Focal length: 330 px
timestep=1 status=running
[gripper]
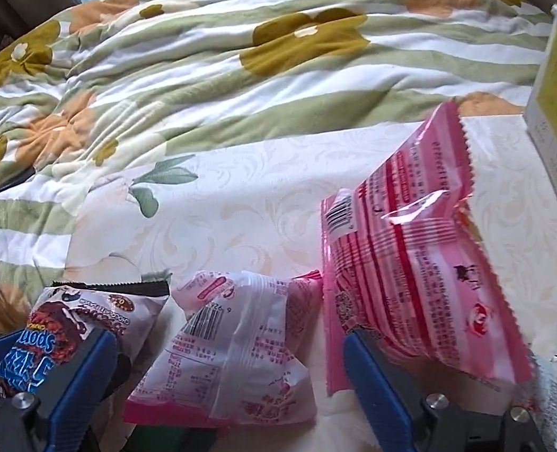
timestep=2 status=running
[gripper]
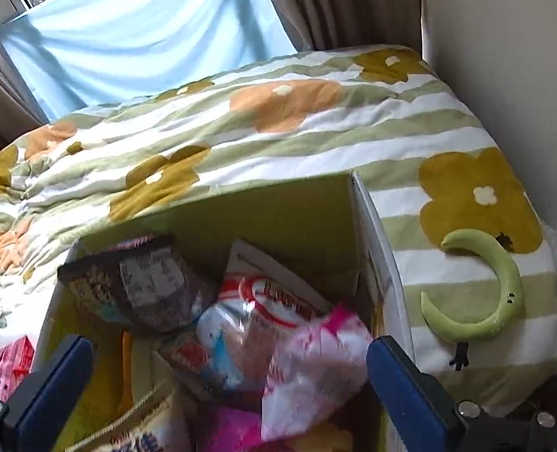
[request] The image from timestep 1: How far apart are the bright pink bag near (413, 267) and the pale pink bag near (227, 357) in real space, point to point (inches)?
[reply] Straight line: 3in.
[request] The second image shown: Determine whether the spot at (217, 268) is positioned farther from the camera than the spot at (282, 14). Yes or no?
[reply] No
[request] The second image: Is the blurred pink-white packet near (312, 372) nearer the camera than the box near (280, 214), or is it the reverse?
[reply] The blurred pink-white packet sits closer.
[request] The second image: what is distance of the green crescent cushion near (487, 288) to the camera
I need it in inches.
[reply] I'd say 17in.
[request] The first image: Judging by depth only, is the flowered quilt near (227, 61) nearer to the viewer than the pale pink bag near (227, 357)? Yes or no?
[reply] No
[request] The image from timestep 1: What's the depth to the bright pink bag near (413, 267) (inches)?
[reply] Roughly 4in.
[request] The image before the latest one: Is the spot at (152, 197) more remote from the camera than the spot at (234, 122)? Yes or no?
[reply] No
